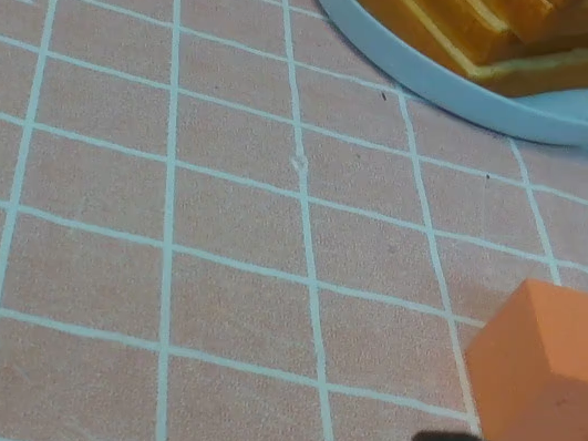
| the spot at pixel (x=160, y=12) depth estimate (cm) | 43 |
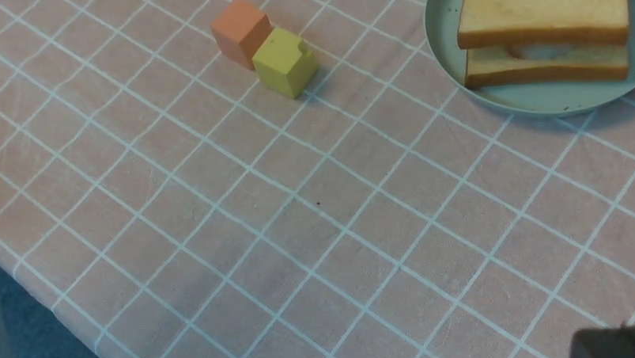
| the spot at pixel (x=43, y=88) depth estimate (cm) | 65 |
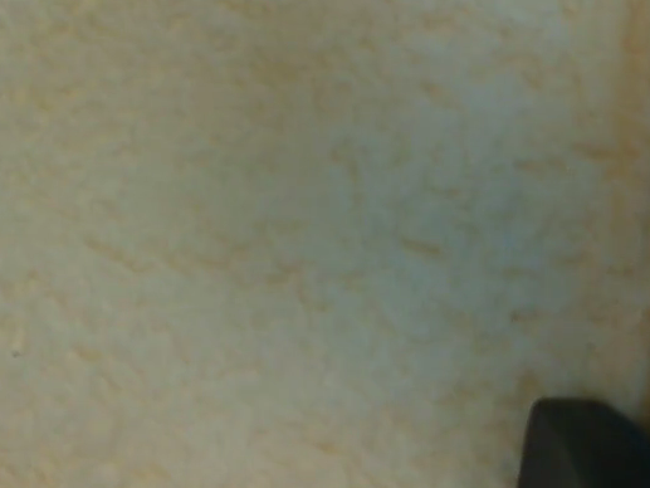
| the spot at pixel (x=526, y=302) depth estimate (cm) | 12 |
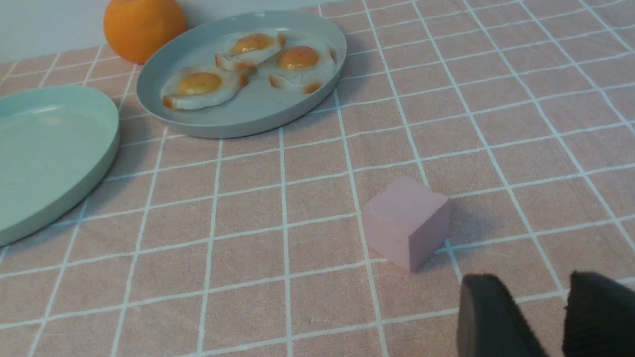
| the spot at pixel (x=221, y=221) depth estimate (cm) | 33 |
